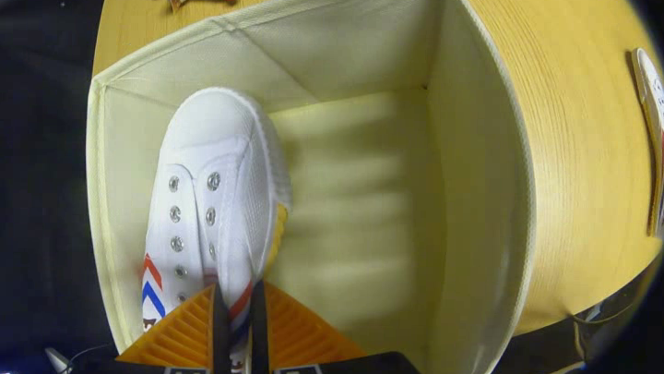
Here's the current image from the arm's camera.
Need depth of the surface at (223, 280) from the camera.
About 128 millimetres from the camera.
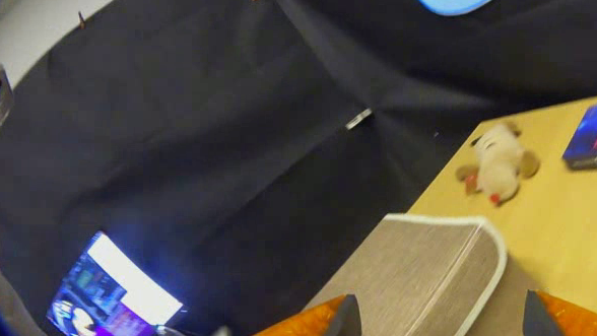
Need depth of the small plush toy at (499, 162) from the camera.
About 555 millimetres from the camera.
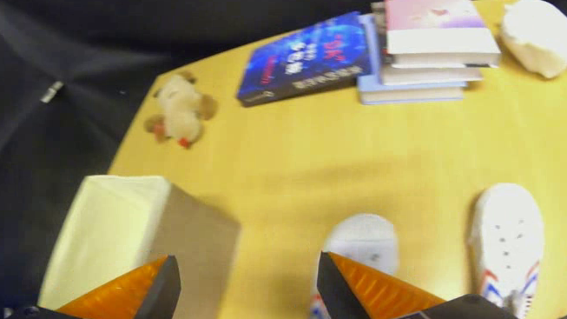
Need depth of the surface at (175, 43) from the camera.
About 790 millimetres from the camera.
